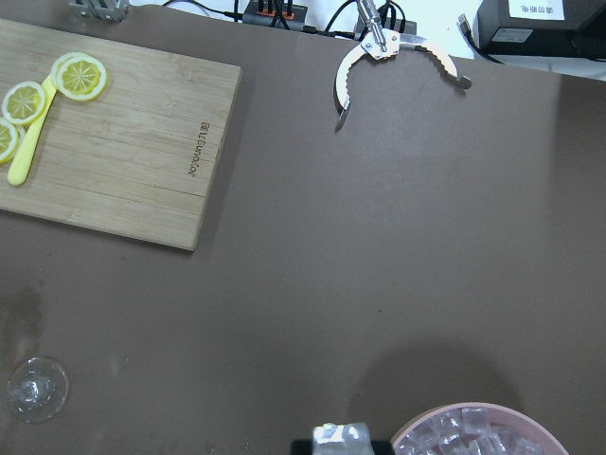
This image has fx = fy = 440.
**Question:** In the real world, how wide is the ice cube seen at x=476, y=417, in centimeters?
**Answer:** 2.5 centimeters

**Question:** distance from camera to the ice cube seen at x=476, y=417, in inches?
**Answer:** 16.3 inches

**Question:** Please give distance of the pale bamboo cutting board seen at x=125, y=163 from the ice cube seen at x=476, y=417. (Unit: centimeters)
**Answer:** 47.2 centimeters

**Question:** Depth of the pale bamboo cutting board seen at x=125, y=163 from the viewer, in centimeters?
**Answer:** 52.8 centimeters

